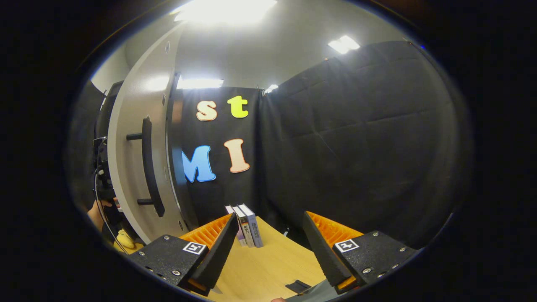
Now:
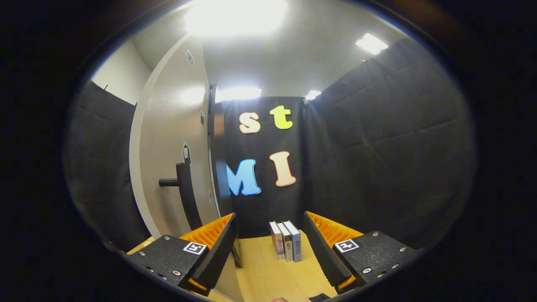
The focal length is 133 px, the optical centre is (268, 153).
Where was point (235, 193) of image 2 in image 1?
[191, 179]
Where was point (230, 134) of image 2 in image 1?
[187, 120]
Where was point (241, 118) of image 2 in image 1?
[199, 105]
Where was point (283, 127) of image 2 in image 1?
[239, 116]
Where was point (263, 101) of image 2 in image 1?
[222, 91]
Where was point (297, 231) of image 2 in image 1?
[251, 213]
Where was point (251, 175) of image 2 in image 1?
[206, 162]
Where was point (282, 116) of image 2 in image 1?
[238, 105]
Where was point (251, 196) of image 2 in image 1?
[206, 182]
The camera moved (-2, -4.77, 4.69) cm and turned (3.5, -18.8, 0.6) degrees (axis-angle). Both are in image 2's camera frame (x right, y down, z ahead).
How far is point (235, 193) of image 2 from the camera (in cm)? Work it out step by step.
In image 1: (191, 179)
Lens distortion: too large to triangulate
Depth by eye ≈ 92.5 cm
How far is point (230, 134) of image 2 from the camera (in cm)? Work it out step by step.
In image 1: (187, 120)
Lens distortion: too large to triangulate
Depth by eye ≈ 104.4 cm
